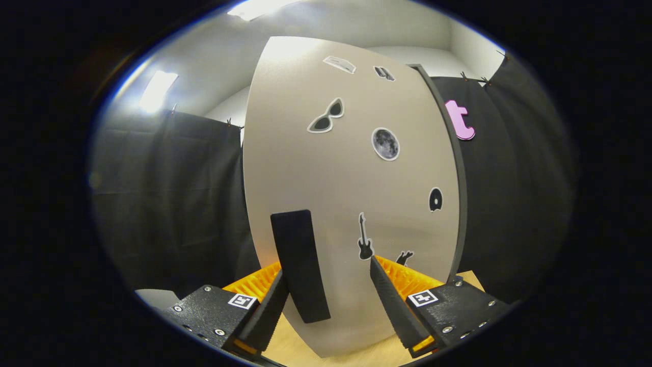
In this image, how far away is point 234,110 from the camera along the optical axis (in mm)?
1442
